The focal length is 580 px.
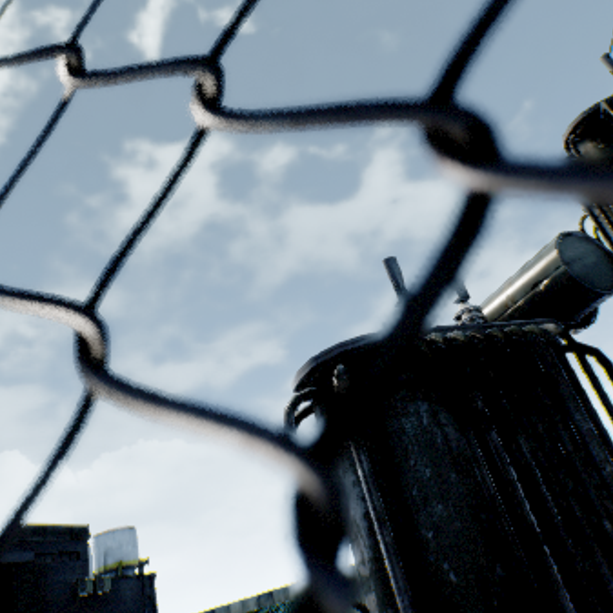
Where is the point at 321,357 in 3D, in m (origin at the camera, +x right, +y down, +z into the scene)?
(0.11, 0.41, 5.06)

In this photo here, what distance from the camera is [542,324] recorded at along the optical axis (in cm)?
573

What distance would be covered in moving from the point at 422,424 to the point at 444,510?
2.11 ft

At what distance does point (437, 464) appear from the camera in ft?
15.4

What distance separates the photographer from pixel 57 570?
83.3 ft

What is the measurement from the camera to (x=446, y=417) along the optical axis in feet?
16.2

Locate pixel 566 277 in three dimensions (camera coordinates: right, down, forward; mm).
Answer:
(2604, -327, 6035)

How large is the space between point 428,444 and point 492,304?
280 cm

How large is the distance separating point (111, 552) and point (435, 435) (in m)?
58.4

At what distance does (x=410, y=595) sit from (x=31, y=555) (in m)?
24.2

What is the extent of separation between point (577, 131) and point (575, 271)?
444 centimetres

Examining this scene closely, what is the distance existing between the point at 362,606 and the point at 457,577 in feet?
60.0

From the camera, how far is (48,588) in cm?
2470

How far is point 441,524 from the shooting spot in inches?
176

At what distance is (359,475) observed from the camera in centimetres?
478

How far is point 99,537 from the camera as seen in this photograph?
56374 mm

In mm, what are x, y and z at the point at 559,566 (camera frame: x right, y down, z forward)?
(1847, 1887, 4624)

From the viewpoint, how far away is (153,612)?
2914 centimetres
